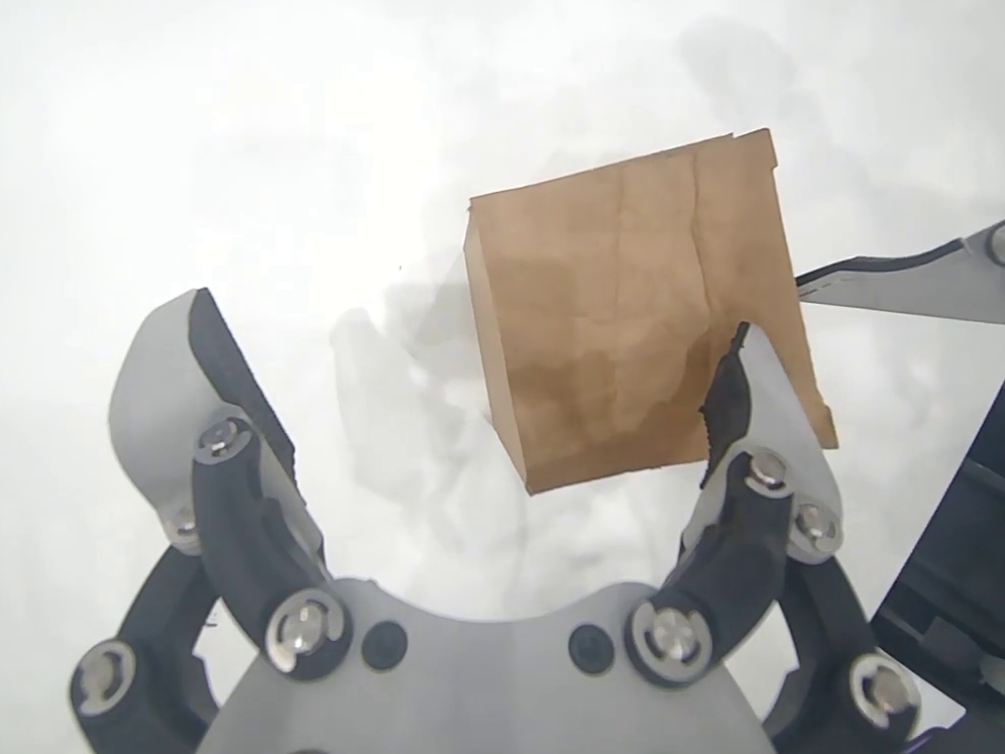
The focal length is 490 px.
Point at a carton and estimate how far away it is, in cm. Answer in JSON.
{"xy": [628, 311], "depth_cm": 12.9}
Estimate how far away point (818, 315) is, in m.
0.224
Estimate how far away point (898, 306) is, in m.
0.105
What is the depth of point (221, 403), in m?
0.088
